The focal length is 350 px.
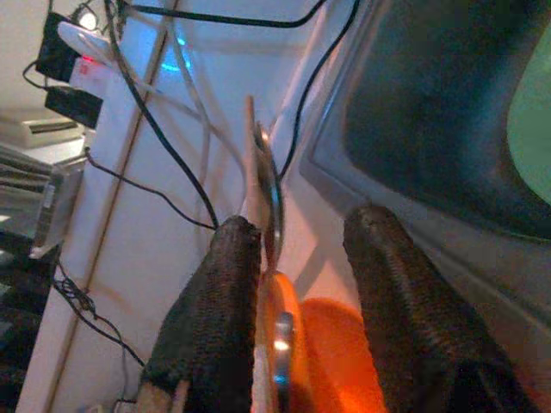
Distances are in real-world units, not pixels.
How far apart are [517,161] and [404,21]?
0.17 metres

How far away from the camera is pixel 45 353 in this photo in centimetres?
48.7

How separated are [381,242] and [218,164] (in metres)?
0.39

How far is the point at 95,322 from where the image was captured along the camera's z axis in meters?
0.49

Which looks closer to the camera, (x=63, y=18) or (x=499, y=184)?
(x=499, y=184)

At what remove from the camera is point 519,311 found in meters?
0.10

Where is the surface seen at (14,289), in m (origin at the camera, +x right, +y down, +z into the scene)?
(-0.425, 0.125, 0.554)

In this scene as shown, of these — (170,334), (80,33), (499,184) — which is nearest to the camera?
(170,334)

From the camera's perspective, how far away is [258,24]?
33.5cm

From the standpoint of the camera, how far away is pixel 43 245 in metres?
0.40

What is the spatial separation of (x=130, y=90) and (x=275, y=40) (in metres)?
0.18

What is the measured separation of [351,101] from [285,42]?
132mm

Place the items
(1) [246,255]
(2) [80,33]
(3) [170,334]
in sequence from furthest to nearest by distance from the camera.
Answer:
(2) [80,33] → (1) [246,255] → (3) [170,334]

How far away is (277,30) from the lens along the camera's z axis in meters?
0.41

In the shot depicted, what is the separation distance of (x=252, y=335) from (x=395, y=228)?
42 millimetres

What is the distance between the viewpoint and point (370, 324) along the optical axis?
0.261 feet

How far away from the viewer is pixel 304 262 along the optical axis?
0.969ft

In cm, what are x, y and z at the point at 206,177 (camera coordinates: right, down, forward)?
(-9.5, -4.3, 45.1)

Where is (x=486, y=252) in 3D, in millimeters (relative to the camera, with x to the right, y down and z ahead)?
(74, 15, 122)

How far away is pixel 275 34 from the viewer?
409mm

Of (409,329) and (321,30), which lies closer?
(409,329)

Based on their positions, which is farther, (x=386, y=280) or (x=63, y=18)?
(x=63, y=18)

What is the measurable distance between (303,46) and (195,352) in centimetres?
42.3
